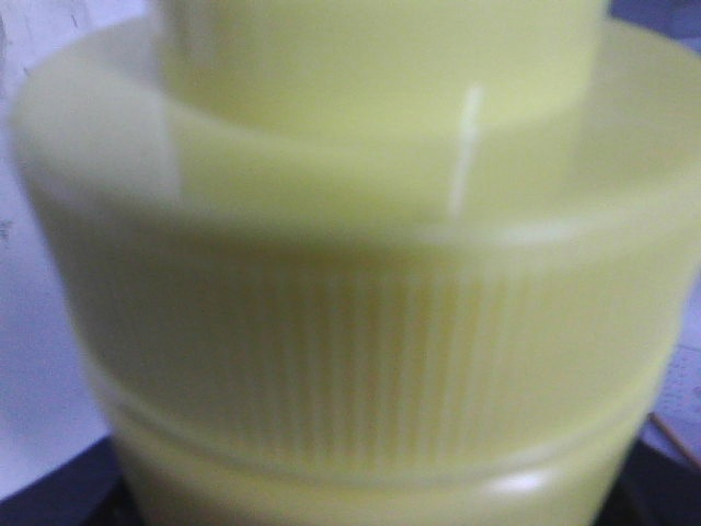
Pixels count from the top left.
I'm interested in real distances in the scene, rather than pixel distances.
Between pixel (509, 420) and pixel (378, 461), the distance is 3 centimeters.
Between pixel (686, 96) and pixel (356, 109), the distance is 10 centimeters.
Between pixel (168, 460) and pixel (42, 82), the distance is 20 centimeters.
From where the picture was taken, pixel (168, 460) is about 8 centimeters away.
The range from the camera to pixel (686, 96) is 17 centimeters.
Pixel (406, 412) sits 7 centimeters from the camera.
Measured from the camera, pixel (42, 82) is 22 centimeters away.
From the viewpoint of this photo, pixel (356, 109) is 16 centimeters away.
